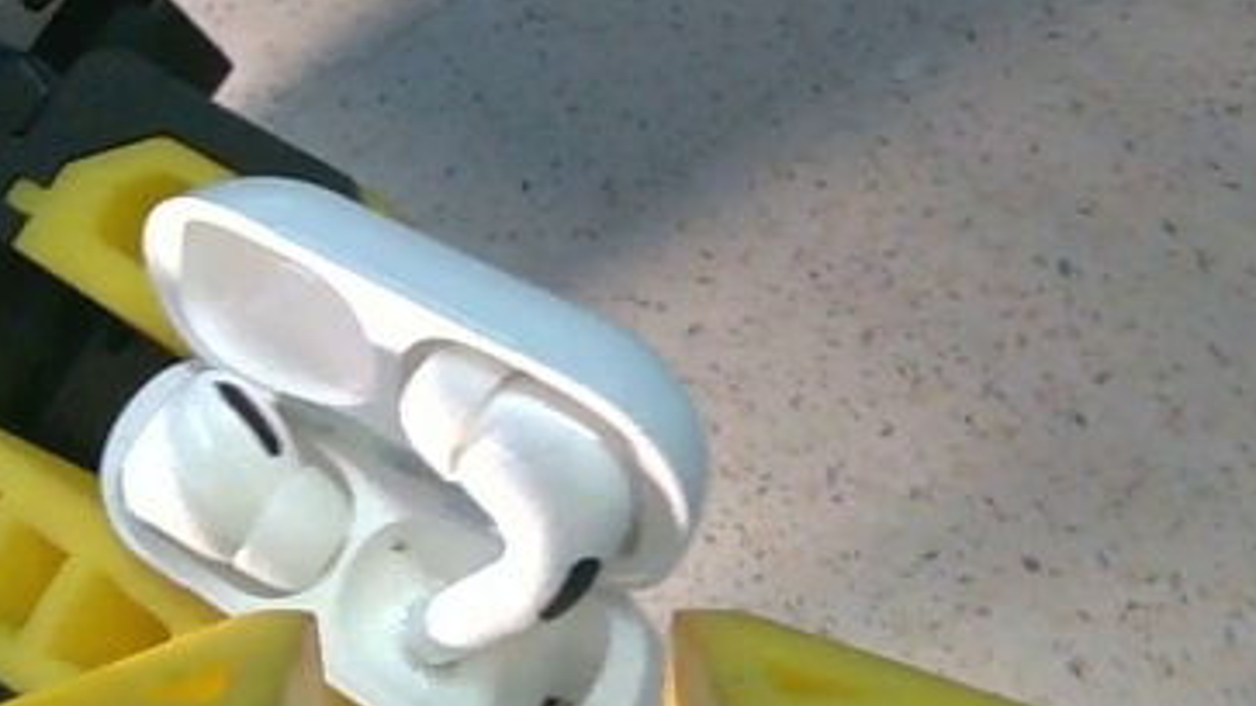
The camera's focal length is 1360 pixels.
Question: Do you know how wide the white earbud at <226, 482> is? Reply in plain English.
Answer: The true width of the white earbud at <226, 482> is 20 mm.

